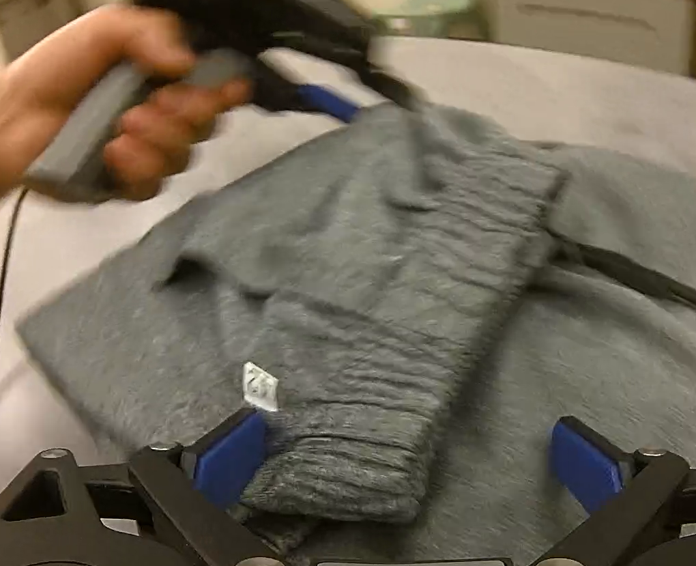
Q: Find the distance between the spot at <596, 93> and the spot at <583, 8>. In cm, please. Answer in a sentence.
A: It comes to 109.4 centimetres.
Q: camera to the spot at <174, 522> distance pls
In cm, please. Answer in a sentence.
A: That's 6.9 centimetres.
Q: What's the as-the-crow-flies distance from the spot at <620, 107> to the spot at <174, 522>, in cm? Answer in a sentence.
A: They're about 39.6 centimetres apart.
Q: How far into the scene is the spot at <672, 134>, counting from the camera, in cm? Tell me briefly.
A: Roughly 29.7 centimetres from the viewpoint.
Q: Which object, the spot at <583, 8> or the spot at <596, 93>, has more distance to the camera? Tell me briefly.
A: Probably the spot at <583, 8>.
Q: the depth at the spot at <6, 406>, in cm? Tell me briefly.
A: 24.1 centimetres, roughly.
